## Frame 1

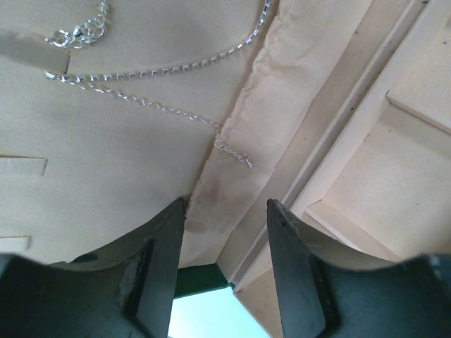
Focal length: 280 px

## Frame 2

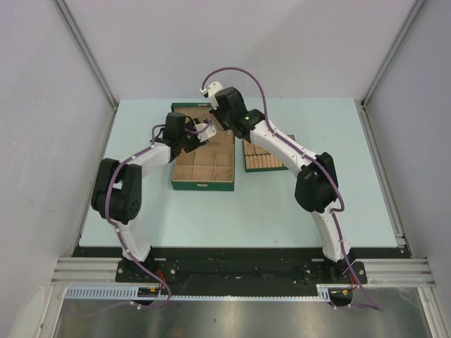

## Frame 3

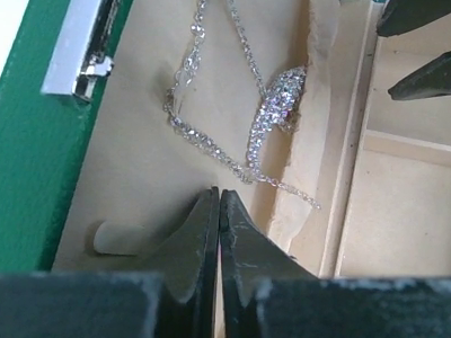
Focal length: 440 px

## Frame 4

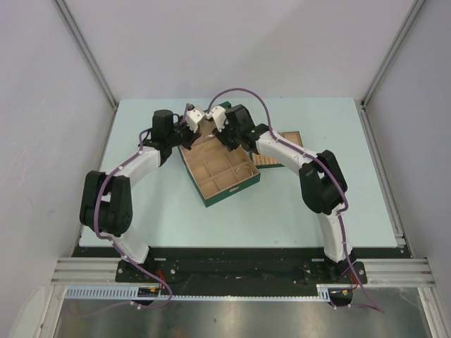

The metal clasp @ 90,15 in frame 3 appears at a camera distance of 0.08 meters.
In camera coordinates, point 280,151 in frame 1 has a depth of 0.15 meters.
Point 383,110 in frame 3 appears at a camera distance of 0.26 meters.
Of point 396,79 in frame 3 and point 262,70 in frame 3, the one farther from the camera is point 396,79 in frame 3.
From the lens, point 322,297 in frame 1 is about 0.06 meters away.
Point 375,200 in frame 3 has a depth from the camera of 0.25 meters.
